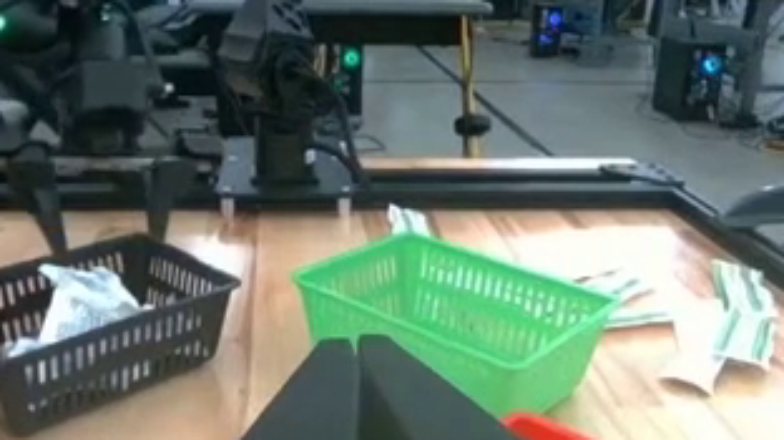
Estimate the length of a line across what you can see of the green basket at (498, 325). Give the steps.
Actual span ≈ 17.1 cm
Opposite edges: (298, 274), (587, 366)
Span in the image = √((587 − 298)² + (366 − 274)²) = 303 px
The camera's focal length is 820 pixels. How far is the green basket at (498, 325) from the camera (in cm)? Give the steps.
Distance from the camera = focal length × actual span / span in the image = 820 × 17.1 / 303 = 46.3 cm
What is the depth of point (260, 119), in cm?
76.2
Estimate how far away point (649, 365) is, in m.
0.505
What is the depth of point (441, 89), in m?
4.102
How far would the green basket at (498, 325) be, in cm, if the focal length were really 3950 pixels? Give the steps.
Distance from the camera = focal length × actual span / span in the image = 3950 × 17.1 / 303 = 222.9 cm
